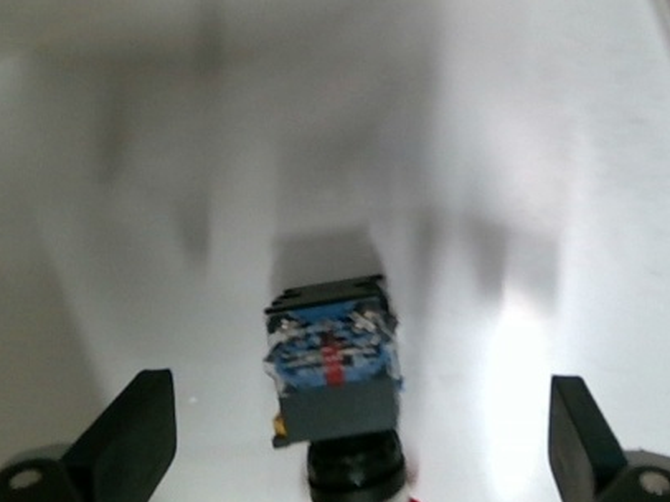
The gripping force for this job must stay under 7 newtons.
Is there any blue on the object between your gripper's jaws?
Yes, part of its body is blue.
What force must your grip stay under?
7 newtons
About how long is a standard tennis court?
About 23.8 metres
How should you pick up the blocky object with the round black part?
Close your jaws gently on the sides of its body and avoid pulling on the round black part.
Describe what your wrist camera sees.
A small blocky device with black, blue, grey and red areas sits on a pale, shiny surface, with a round black part at its near end. My two black gripper jaws show at the lower left and right. Soft shadows and a bright glare mark the surface.
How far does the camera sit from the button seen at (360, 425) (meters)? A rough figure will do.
approx. 0.19 m
